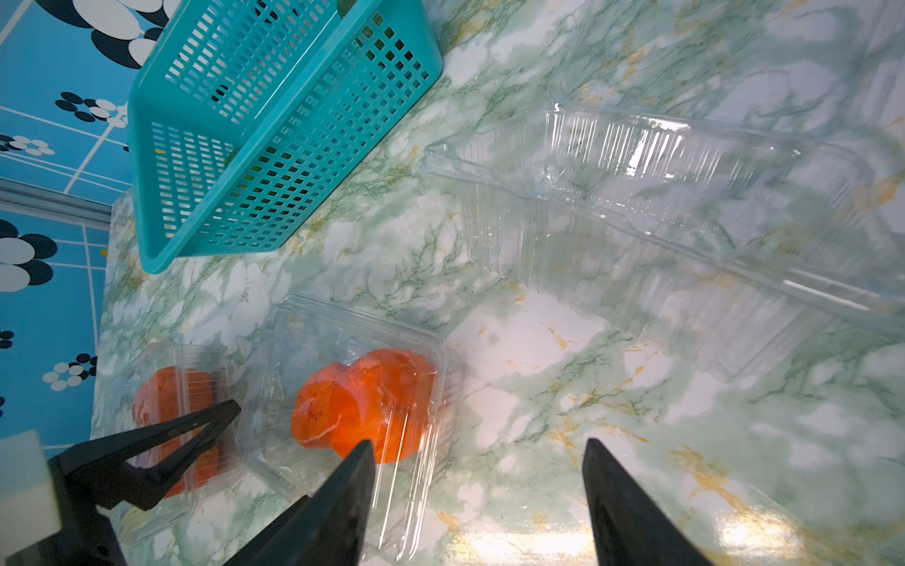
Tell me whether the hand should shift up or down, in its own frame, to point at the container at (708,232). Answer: up
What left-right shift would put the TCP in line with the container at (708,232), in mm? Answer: 143 millimetres right
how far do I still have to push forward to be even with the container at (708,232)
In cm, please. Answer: 12.2 centimetres
